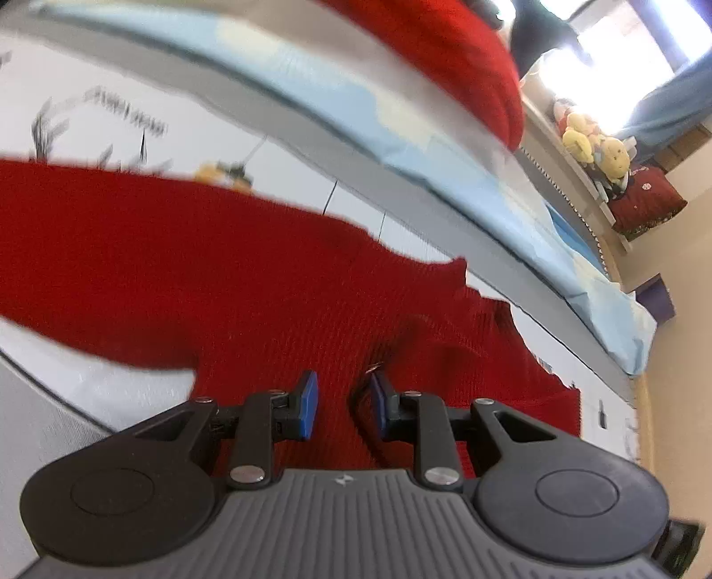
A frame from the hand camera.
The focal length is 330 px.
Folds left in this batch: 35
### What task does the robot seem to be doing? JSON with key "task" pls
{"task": "handling a piece of cloth, probably folding or straightening it"}

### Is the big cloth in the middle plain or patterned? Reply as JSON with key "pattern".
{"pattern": "plain"}

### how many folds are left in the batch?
35 folds left

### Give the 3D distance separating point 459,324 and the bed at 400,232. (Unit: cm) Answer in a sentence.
The distance is about 12.9 centimetres.

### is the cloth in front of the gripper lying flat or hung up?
It's lying spread out on the surface, with some creases.

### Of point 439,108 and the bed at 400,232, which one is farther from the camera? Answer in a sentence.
Point 439,108, it's more distant.

